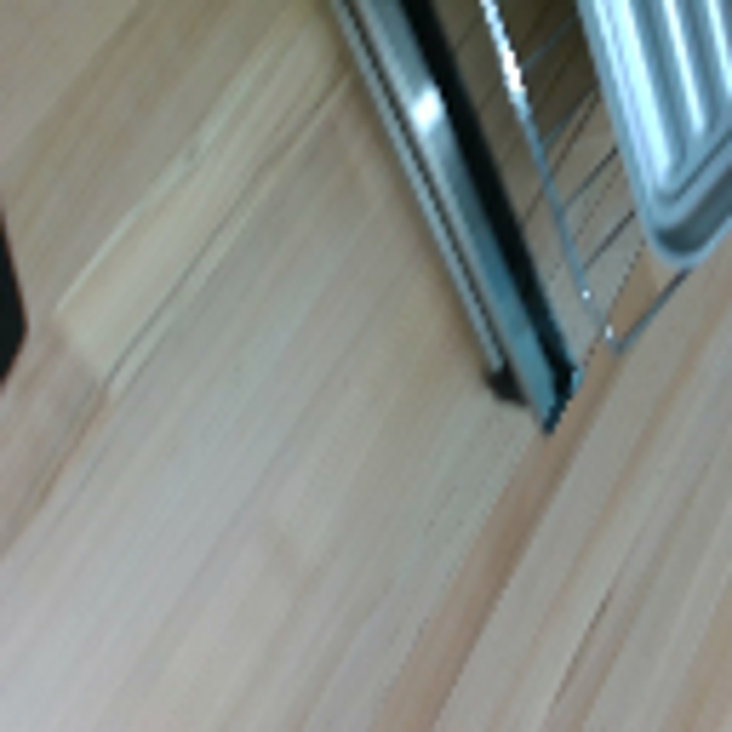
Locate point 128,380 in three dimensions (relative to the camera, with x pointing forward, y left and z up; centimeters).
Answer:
(26.9, 9.0, -0.5)

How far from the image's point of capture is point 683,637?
0.478 metres

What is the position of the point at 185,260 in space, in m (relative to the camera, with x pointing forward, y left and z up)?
(0.275, 0.070, 0.030)

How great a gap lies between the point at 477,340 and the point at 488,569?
0.308 ft

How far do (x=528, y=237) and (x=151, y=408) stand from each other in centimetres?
20.7

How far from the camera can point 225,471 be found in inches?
11.64

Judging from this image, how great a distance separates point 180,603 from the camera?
11.54 inches

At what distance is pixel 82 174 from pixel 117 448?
7.7 centimetres

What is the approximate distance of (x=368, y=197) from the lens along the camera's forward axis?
0.315 meters

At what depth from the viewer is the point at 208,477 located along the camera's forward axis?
0.958 feet

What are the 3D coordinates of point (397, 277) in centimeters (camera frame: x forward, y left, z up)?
(32.8, -1.4, 3.0)

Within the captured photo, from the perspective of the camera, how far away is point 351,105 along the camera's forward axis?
0.999 feet

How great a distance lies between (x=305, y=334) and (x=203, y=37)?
0.321ft

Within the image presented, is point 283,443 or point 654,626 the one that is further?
point 654,626

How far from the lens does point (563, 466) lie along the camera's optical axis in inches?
15.75

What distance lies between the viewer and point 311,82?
0.293m

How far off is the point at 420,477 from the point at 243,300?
0.114 meters

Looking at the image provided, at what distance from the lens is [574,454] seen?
405mm

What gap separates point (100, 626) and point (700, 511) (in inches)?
15.04

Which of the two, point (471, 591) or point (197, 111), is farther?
point (471, 591)

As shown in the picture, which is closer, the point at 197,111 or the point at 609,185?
the point at 197,111
